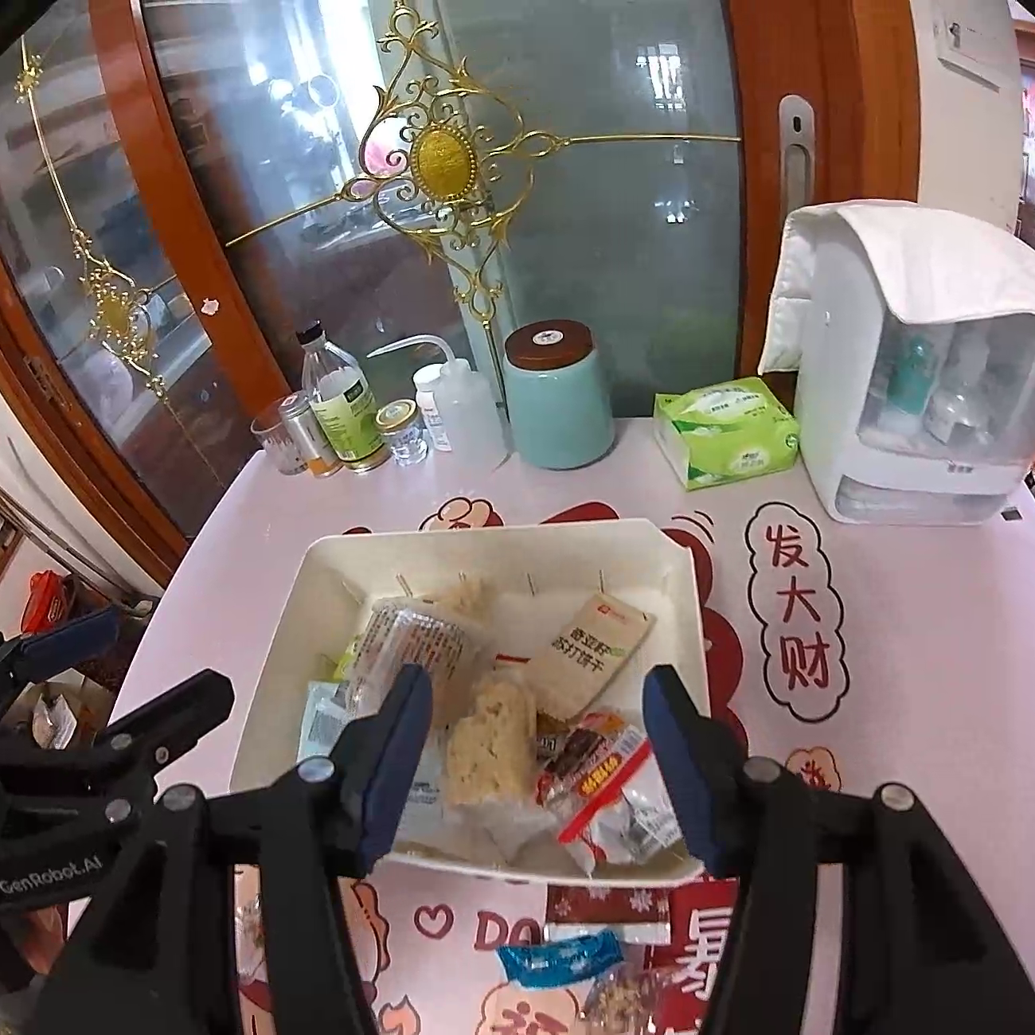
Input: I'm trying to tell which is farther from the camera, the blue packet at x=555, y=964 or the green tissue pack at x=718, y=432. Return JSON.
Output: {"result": "green tissue pack"}
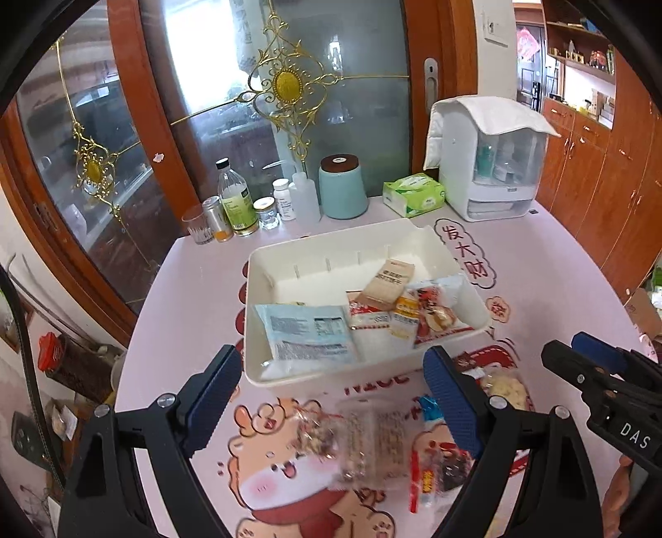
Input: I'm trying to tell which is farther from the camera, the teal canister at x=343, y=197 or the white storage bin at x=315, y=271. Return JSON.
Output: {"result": "teal canister"}
